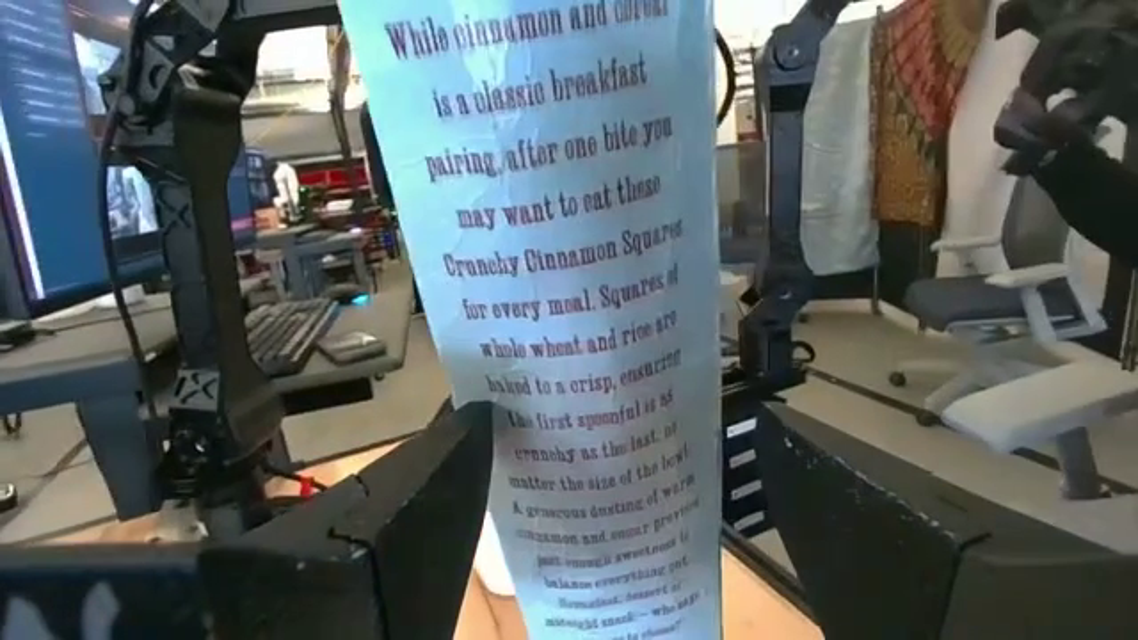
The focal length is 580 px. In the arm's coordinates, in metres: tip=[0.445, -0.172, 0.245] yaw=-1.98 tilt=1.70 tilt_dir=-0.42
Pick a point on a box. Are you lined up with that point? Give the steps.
Box: at (596, 532)
Going straight down, the gripper lands at: (627, 425)
Offset right in the picture: about -0.009 m
Offset up in the picture: about 0.008 m, after correcting for the viewing angle (in raw pixels, the point is below the landing spot)
Picture right, in the arm's axes = (cos(yaw), sin(yaw)) = (cos(-1.98), sin(-1.98)) = (-0.398, -0.917)
Picture up, in the arm's axes = (-sin(yaw), cos(yaw)) = (0.917, -0.398)
Move = offset right * picture right + offset up * picture up = -0.009 * (-0.398, -0.917) + 0.008 * (0.917, -0.398) = (0.011, 0.005) m
Target = tip + move = (0.445, -0.172) + (0.011, 0.005) = (0.456, -0.167) m
Distance to move = sqrt(0.011^2 + 0.005^2) = 0.012 m
Lined up (within 0.02 m)? 0.012 < 0.02, so yes
